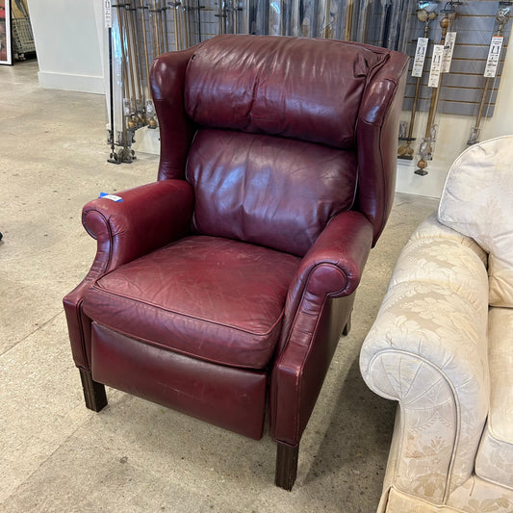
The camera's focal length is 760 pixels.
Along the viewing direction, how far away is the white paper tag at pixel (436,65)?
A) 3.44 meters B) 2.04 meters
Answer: A)
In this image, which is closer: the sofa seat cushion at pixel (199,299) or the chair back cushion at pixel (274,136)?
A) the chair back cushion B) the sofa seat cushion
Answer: B)
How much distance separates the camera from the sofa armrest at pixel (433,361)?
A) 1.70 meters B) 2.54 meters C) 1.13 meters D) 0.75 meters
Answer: A)
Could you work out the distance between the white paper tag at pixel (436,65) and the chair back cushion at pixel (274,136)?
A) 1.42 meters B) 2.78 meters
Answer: A)
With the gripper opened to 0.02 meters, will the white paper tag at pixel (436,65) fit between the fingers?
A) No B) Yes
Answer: A)
